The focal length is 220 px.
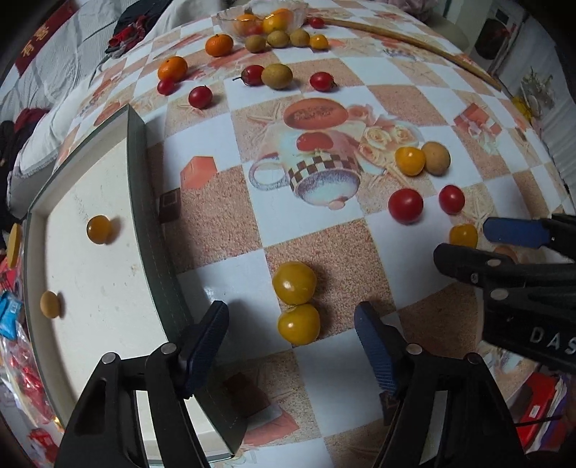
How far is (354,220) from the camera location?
0.436 ft

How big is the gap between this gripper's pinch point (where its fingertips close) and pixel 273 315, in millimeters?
14

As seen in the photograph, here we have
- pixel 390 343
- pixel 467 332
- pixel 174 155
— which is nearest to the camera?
pixel 390 343

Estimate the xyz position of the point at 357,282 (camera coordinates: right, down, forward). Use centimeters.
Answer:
(3.9, 2.1, 12.4)

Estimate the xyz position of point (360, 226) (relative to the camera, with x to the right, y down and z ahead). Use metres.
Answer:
(0.043, -0.012, 0.132)

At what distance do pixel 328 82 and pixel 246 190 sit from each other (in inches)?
4.78

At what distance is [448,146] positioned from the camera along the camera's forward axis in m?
0.144

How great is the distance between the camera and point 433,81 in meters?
0.169

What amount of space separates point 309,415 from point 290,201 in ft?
0.438

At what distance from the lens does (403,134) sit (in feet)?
0.483

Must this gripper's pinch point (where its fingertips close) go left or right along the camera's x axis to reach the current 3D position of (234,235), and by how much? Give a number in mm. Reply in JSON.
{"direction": "left", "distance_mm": 34}

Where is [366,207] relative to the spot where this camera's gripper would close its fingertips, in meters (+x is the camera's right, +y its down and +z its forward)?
(0.049, -0.059, 0.004)

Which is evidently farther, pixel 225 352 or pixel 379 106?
pixel 379 106

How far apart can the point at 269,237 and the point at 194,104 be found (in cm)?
14.4

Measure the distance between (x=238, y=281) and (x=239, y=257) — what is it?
0.014 meters

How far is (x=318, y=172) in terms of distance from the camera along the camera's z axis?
0.142m

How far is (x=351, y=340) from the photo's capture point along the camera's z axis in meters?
0.116

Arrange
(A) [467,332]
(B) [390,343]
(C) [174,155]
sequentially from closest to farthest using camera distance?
(B) [390,343], (A) [467,332], (C) [174,155]

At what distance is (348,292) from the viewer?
0.123m

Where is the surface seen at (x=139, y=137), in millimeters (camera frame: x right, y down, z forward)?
(-137, -98, 149)

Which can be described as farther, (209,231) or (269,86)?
(269,86)

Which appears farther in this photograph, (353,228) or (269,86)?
(269,86)

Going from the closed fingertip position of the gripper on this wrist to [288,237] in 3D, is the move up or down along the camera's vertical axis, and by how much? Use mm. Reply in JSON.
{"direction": "up", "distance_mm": 40}

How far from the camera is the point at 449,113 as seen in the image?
0.506 feet

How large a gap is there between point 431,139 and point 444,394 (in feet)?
0.645

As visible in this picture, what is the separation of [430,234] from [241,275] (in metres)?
0.125

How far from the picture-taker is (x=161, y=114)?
6.81 inches
